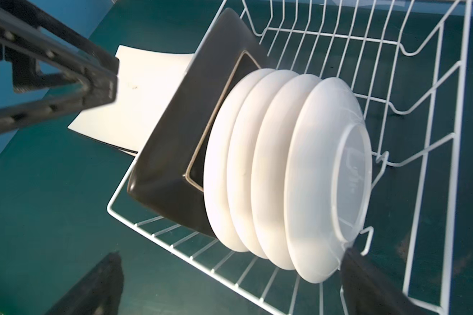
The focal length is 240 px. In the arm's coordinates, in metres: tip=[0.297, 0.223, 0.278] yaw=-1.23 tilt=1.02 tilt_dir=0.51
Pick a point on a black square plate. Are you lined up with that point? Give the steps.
Black square plate: pixel (178, 137)
Where the gripper would land if it went straight down: (277, 271)
Offset right in the picture ≈ -0.059 m
Offset up in the picture ≈ 0.092 m
Picture right, in the arm's axes = (cos(yaw), sin(yaw)) = (cos(-1.23), sin(-1.23)) = (0.334, -0.942)
Picture up, in the arm's axes = (-sin(yaw), cos(yaw)) = (0.942, 0.334)
Move = offset right · picture right + offset up · picture up = -0.059 · (0.334, -0.942) + 0.092 · (0.942, 0.334) = (0.067, 0.086) m
New position = tip + move = (0.297, 0.223) + (0.067, 0.086) = (0.364, 0.309) m
Length of the move = √(0.067² + 0.086²) = 0.109 m
Lined up (within 0.02 m)? 0.109 ≥ 0.02, so no
